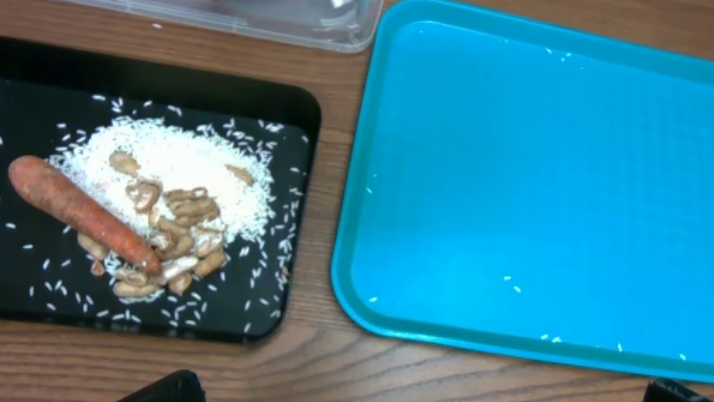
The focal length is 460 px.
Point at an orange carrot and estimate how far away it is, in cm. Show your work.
Location: (86, 222)
Edge pixels: (13, 162), (153, 274)
Span in pixels = √((153 - 13)² + (274 - 162)²) = 179 px
True span ≈ 11.6 cm
Distance = focal length · true span / span in pixels = 460 · 11.6 / 179 = 29.8 cm
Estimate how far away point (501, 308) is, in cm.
34.9
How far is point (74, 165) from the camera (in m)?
0.326
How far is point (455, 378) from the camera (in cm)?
33.1
